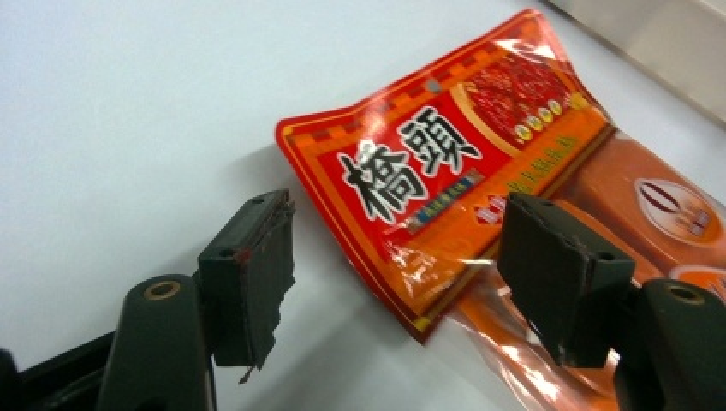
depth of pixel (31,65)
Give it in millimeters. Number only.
146
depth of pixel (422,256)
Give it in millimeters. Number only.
130
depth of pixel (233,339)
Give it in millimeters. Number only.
70
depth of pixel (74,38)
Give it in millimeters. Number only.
159
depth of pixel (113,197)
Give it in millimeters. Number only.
126
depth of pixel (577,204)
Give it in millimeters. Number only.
153
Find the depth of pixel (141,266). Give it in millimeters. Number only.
117
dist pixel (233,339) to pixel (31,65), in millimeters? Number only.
154
